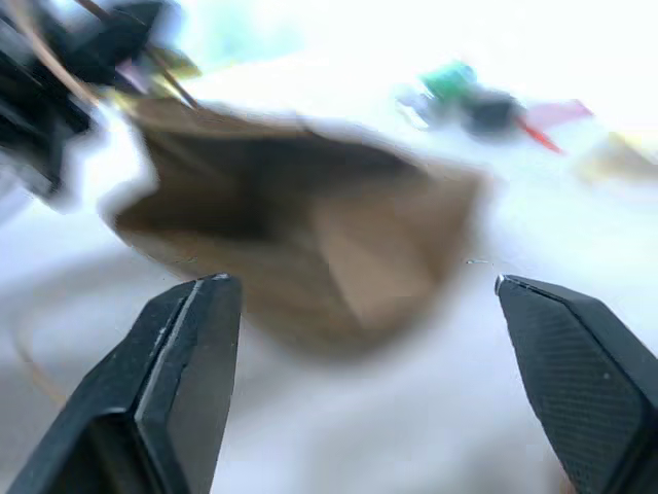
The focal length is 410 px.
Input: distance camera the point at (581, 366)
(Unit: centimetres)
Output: 6.9 centimetres from the camera.
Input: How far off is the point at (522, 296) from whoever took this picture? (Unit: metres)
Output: About 0.091 metres.
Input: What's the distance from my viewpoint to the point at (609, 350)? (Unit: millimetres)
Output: 63 millimetres from the camera.
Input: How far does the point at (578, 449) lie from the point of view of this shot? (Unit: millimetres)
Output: Estimated at 71 millimetres.
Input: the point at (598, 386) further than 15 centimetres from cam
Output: No
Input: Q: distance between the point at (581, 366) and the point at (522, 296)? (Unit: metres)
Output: Straight line: 0.024 metres.
